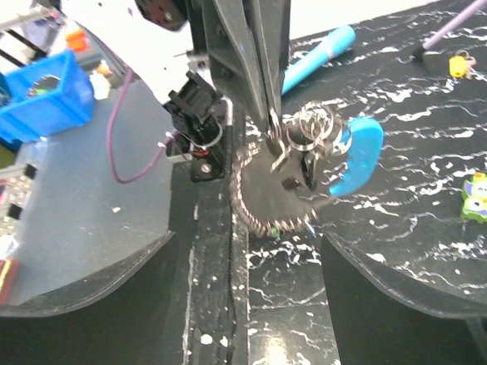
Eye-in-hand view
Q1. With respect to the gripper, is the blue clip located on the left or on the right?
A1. right

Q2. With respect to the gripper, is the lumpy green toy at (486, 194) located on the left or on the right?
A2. right

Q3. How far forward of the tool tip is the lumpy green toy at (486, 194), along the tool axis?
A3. 21.1 cm

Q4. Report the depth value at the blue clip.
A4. 22.3 cm

